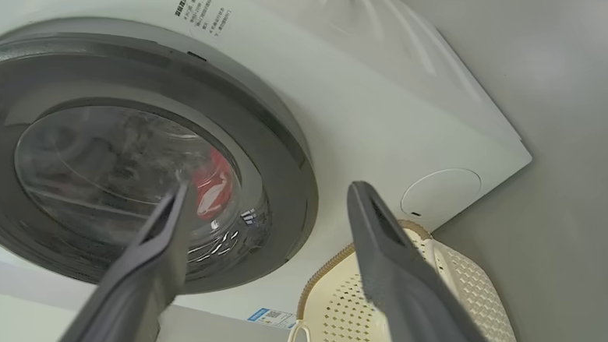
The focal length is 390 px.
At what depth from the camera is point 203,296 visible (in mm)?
707

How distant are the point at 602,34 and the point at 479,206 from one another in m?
0.275

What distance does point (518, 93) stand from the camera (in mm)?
595

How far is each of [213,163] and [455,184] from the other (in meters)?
0.338

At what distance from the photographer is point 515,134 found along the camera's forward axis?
20.80 inches

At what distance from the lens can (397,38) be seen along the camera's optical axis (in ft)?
1.763

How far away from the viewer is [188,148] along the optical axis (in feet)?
1.797

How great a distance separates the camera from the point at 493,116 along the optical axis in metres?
0.525

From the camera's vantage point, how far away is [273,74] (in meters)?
0.391

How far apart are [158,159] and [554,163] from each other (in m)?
0.536

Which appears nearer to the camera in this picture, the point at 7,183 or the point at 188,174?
the point at 7,183

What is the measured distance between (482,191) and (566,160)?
0.337 feet

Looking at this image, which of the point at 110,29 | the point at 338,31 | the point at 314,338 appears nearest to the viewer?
the point at 110,29

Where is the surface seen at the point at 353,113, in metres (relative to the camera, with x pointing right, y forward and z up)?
(0.055, 0.436, 0.065)

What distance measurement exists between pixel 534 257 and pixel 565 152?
0.136m

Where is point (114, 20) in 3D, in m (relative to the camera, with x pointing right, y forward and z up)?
(-0.180, 0.330, 0.142)

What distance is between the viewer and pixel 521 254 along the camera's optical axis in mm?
516

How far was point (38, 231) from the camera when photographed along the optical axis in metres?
0.526

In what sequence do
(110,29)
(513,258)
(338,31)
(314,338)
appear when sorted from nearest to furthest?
1. (110,29)
2. (338,31)
3. (513,258)
4. (314,338)

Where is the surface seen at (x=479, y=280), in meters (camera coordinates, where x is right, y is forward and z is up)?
(0.208, 0.494, -0.129)

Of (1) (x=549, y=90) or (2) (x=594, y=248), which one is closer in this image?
(2) (x=594, y=248)

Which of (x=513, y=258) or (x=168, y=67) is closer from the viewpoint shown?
(x=168, y=67)

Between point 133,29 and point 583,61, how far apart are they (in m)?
0.559
